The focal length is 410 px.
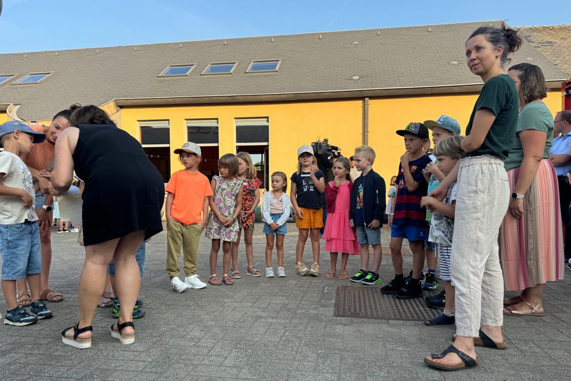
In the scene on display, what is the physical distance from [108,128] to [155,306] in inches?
71.6

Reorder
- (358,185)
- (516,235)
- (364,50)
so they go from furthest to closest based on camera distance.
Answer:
1. (364,50)
2. (358,185)
3. (516,235)

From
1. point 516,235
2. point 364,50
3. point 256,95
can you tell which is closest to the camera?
point 516,235

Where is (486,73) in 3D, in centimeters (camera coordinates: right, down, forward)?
(135, -79, 276)

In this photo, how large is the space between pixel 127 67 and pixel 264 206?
14.7m

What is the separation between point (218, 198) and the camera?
5289mm

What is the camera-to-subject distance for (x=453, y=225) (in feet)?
10.4

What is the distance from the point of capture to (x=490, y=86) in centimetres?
258

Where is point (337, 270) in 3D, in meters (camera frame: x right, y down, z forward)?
(0.74, 1.14, 5.81)

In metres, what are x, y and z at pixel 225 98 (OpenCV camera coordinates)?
(-1.98, -3.01, 13.47)

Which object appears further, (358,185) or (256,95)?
(256,95)

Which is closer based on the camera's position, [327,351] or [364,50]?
[327,351]

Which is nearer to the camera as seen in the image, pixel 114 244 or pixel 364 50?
pixel 114 244

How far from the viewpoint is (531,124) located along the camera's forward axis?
3238 mm

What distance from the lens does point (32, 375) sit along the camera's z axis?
95.6 inches

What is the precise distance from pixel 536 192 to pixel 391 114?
9.75 meters

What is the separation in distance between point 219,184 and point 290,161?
829cm

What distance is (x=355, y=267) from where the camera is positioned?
6086mm

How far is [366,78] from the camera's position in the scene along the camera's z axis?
13.7 meters

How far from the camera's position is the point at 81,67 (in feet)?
60.5

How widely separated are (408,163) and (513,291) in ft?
5.92

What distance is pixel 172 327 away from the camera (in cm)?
331

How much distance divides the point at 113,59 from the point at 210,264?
1703 centimetres
